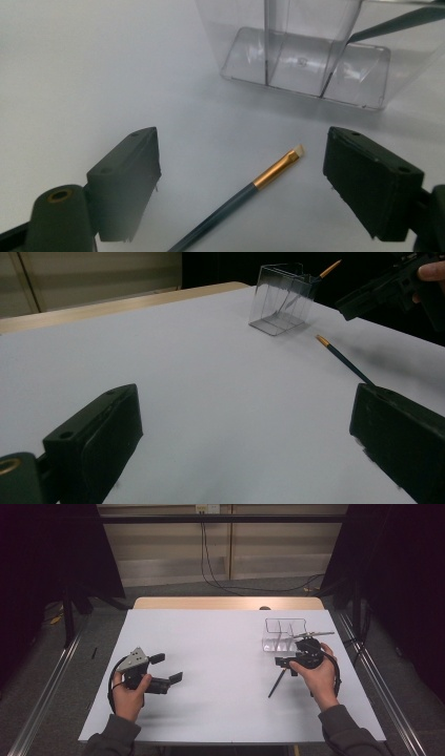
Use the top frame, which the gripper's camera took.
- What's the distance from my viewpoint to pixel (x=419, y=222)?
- The distance from the camera to pixel (x=419, y=222) is 6.2 cm.
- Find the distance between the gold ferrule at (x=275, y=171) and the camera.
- The camera sees the gold ferrule at (x=275, y=171) at a depth of 14.7 cm.
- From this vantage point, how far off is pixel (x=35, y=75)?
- The estimated depth of pixel (x=35, y=75) from the camera is 23.1 cm.
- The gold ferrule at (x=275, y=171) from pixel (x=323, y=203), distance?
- The gold ferrule at (x=275, y=171) and pixel (x=323, y=203) are 3.4 cm apart.
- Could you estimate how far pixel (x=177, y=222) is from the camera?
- Pixel (x=177, y=222) lies at roughly 15.1 cm from the camera.
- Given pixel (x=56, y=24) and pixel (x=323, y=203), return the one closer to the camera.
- Measured from the camera, the closer of pixel (x=56, y=24) and pixel (x=323, y=203) is pixel (x=323, y=203).
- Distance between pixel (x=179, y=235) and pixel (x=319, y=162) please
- Pixel (x=319, y=162) lies at a distance from pixel (x=179, y=235) of about 10.4 cm.
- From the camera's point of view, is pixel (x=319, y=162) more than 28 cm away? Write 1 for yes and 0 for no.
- 0
